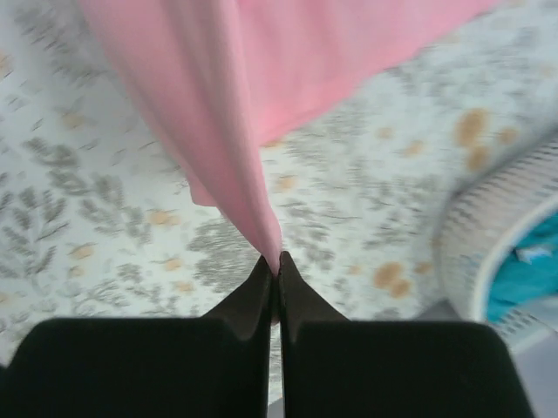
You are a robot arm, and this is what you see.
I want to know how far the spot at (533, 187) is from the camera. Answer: The range from the camera to the spot at (533, 187) is 0.320 meters.
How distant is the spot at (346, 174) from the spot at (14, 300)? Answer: The 3D distance between the spot at (14, 300) and the spot at (346, 174) comes to 0.284 meters.
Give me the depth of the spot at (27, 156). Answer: Along the camera's viewing axis, the spot at (27, 156) is 0.213 meters out.
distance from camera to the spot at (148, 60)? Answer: The camera is separated from the spot at (148, 60) by 0.207 meters.
